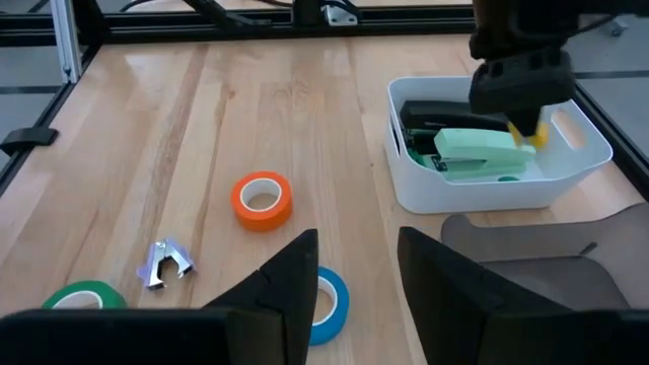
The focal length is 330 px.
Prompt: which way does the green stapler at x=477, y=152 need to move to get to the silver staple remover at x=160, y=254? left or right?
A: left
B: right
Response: A: left

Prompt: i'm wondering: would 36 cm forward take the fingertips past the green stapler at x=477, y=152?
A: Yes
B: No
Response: A: Yes

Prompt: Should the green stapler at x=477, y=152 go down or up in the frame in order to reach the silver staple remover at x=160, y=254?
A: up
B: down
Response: B: down

